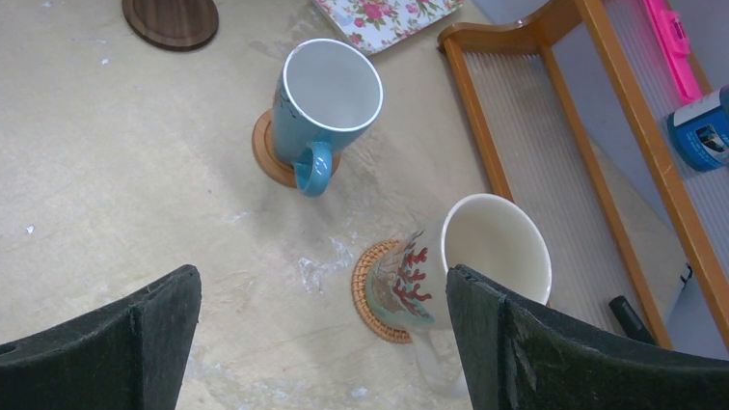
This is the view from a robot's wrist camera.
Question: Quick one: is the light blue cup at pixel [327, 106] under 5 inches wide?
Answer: yes

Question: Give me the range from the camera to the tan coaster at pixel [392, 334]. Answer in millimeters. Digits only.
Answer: 392

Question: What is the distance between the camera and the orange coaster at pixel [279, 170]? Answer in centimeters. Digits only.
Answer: 39.8

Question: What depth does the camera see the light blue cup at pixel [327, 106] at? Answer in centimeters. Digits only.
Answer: 36.8

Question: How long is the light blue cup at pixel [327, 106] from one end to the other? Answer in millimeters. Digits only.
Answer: 113

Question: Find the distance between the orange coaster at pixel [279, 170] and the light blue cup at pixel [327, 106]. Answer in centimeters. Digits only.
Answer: 7.5

